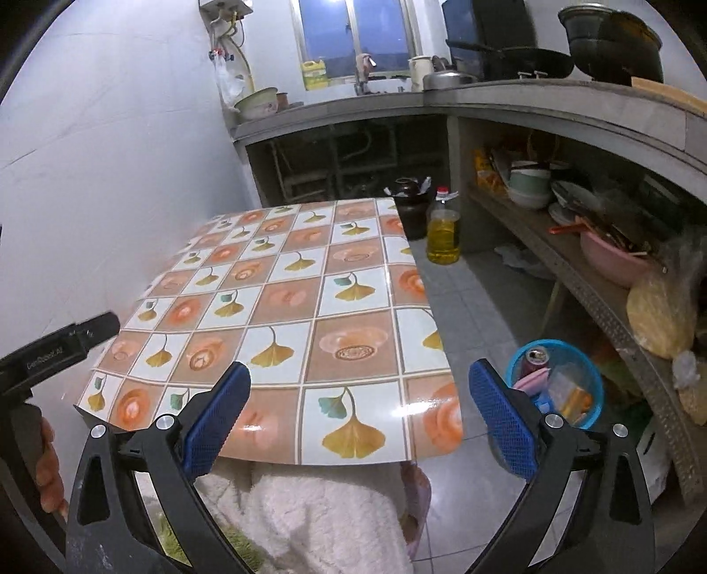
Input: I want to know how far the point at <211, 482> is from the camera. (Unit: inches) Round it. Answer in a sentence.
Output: Looking through the camera, the point at <211, 482> is about 8 in away.
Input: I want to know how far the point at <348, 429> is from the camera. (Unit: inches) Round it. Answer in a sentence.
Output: Looking through the camera, the point at <348, 429> is about 8 in away.
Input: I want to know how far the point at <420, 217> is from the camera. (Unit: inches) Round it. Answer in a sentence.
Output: Looking through the camera, the point at <420, 217> is about 51 in away.
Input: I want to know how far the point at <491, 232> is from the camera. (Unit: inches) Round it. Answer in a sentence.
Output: Looking through the camera, the point at <491, 232> is about 45 in away.
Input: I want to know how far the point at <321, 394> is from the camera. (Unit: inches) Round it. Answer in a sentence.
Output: Looking through the camera, the point at <321, 394> is about 9 in away.
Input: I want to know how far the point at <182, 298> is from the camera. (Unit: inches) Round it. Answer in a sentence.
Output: Looking through the camera, the point at <182, 298> is about 16 in away.
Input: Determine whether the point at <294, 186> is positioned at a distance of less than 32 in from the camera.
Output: No
